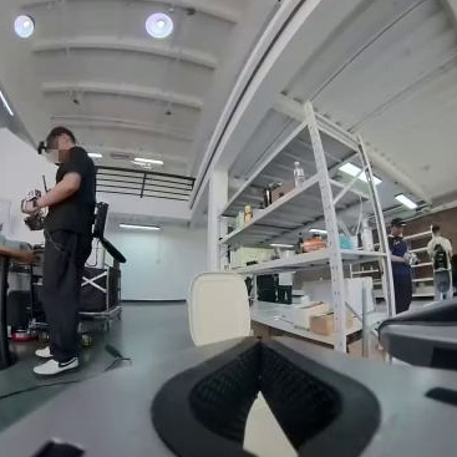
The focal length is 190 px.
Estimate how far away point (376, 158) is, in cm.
256.7
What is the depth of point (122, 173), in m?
4.11
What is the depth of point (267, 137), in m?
2.32
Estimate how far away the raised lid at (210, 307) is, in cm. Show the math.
Physical span ≈ 18.1 cm
Edges: (188, 310), (248, 304)
Span in pixels = √((248 - 188)² + (310 - 304)²) = 60 px
Depth = focal length × physical span / span in pixels = 190 × 18.1 / 60 = 57.3 cm
